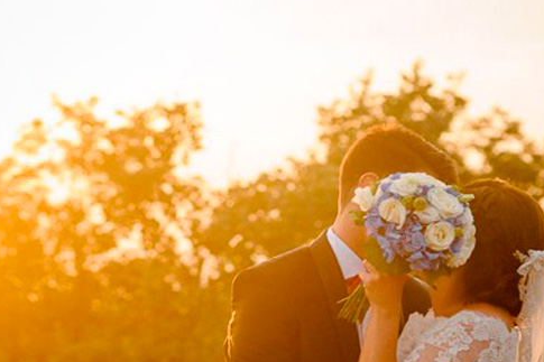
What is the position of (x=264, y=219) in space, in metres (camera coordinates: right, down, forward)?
(-0.10, 0.47, 12.78)

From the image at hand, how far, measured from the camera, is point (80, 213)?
13315 millimetres

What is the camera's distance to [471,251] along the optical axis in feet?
11.6

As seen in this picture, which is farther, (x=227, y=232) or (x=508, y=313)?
(x=227, y=232)

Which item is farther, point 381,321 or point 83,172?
point 83,172

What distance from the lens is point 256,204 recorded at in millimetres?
12945

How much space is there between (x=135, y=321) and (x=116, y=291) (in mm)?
461

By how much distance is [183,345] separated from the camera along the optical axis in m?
12.5

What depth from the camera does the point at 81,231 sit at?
13284 mm

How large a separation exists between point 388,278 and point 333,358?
1.70ft

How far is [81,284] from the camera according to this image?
13273mm

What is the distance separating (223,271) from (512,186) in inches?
365

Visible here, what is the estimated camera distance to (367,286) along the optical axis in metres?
3.59

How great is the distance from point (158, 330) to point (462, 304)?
928cm

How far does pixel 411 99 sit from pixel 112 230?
13.7 feet

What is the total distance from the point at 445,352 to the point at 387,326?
0.22m

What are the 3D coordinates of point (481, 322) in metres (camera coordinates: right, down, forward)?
(0.73, 0.49, 3.62)

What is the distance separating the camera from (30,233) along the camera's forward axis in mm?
13304

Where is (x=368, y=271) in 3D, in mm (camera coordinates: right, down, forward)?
(334, 315, 3616)

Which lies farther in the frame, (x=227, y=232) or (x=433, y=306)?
(x=227, y=232)

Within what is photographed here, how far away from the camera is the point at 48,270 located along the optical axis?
1325 cm
